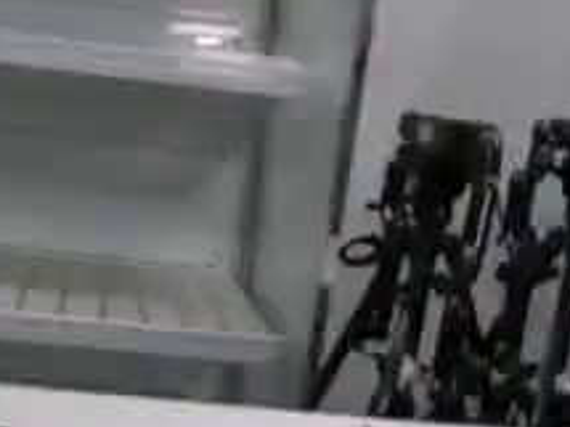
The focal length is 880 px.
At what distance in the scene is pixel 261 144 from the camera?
1.51m

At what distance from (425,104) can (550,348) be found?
1.944 ft

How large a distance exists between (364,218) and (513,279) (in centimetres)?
35.7

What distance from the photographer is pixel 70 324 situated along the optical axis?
1.13 metres

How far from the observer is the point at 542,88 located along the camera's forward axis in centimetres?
191.5

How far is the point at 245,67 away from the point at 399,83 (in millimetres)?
709

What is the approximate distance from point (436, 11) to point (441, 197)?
0.60 metres

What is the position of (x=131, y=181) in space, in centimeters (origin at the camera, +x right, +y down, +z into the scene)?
(-27.5, -5.6, 152.9)

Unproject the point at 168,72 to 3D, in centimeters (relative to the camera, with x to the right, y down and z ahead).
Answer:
(-15.6, -18.5, 114.8)

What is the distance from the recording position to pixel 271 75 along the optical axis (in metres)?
1.19

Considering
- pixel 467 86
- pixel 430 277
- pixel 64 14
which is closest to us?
pixel 430 277

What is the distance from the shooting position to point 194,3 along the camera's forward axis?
156.3 centimetres

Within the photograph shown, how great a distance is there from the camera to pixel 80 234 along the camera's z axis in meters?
1.52

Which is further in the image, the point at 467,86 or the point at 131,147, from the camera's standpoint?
the point at 467,86

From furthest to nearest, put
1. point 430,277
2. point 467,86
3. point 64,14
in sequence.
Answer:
point 467,86, point 64,14, point 430,277

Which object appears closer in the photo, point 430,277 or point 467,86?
point 430,277

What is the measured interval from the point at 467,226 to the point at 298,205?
9.61 inches

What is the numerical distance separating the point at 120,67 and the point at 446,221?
21.39 inches

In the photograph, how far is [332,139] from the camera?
1131mm

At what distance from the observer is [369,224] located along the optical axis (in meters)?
1.67

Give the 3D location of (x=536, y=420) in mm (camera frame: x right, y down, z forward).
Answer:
(384, 323, 1434)

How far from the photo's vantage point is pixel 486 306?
1465mm

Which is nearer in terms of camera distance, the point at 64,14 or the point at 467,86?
the point at 64,14
